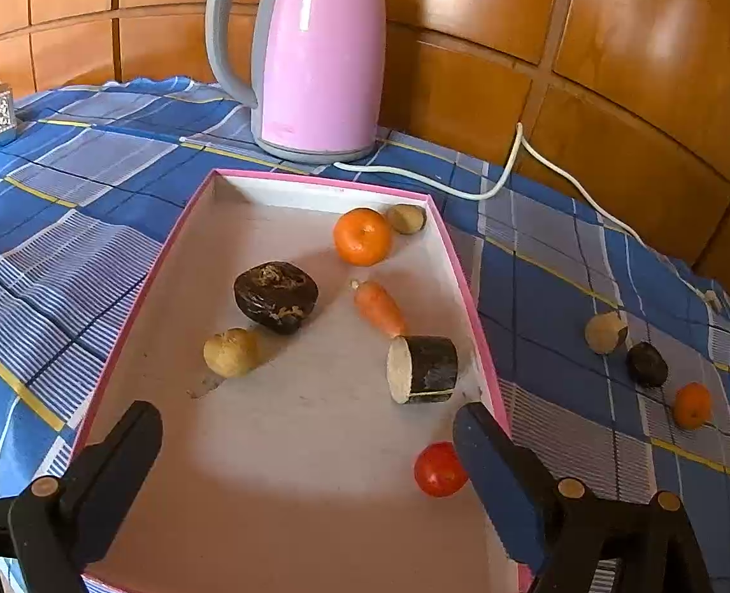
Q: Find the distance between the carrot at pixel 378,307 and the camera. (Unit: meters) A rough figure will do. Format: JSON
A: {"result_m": 0.23}
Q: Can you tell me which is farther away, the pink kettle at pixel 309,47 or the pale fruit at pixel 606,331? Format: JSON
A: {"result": "pink kettle"}
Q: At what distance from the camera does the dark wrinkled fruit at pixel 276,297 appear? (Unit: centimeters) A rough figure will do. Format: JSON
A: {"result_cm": 21}
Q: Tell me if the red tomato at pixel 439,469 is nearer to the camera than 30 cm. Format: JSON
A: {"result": true}
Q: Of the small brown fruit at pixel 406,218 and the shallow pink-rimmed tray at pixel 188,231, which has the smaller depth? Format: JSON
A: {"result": "shallow pink-rimmed tray"}
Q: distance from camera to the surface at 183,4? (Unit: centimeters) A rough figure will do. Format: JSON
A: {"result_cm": 49}
